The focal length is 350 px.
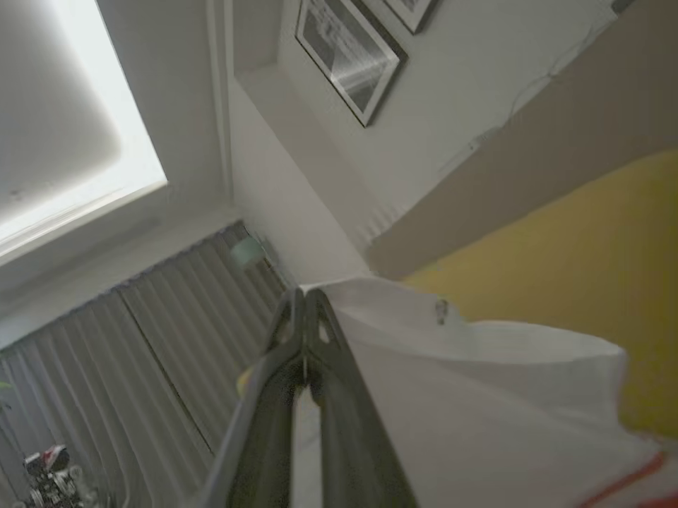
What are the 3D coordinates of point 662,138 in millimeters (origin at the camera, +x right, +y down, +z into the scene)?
(573, -205, 654)

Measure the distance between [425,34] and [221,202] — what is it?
2844mm

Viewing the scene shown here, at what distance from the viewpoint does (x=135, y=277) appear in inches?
127.28

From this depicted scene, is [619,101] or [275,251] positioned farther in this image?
[275,251]

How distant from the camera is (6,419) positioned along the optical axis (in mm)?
2640

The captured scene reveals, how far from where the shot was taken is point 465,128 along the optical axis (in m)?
1.32

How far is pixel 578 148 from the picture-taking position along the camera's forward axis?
30.52 inches

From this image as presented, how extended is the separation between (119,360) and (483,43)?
3.59 metres

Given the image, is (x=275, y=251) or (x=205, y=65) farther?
(x=275, y=251)

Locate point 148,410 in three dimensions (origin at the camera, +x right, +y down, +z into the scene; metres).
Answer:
(-1.774, 1.467, 2.983)

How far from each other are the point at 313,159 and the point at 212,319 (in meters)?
2.20

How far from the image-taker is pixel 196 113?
2.35 meters

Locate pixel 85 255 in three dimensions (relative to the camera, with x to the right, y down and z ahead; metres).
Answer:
(-2.302, 0.010, 2.902)

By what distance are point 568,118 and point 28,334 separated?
13.356 ft

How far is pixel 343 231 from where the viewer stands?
6.073 feet

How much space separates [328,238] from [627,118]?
1.52 m

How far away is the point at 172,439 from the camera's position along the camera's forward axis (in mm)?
2960

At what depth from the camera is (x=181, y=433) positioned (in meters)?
3.00

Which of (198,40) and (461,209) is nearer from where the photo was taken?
(461,209)

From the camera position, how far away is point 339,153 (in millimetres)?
1968

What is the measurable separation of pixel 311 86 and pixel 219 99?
2.284 feet

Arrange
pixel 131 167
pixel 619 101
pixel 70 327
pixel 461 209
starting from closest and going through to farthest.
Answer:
pixel 619 101, pixel 461 209, pixel 131 167, pixel 70 327

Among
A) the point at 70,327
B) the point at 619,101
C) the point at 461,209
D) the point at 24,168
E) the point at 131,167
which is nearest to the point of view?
the point at 619,101
